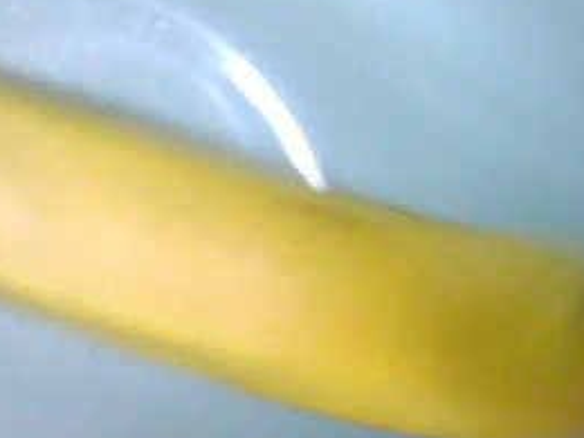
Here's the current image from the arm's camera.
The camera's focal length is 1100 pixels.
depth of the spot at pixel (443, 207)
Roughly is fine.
approximately 236mm

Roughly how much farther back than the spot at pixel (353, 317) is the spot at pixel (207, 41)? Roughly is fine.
approximately 66mm

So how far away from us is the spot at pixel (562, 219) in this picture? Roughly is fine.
approximately 201mm

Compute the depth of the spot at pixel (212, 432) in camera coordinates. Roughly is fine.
approximately 237mm

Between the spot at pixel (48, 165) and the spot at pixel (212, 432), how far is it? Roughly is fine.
approximately 70mm

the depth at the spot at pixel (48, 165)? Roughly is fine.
approximately 202mm

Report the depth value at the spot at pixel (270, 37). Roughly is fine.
approximately 251mm

